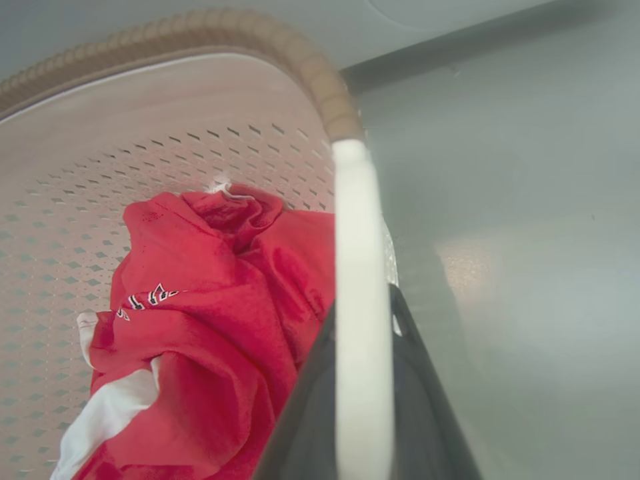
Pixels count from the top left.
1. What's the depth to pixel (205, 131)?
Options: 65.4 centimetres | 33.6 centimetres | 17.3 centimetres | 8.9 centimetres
17.3 centimetres
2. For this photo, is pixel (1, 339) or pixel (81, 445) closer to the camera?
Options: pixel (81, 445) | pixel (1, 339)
pixel (81, 445)
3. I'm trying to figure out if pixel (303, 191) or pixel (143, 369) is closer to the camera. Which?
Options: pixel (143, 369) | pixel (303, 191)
pixel (143, 369)
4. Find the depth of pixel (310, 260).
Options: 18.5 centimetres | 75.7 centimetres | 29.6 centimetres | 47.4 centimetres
18.5 centimetres
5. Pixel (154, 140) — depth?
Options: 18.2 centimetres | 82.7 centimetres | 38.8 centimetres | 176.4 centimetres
18.2 centimetres
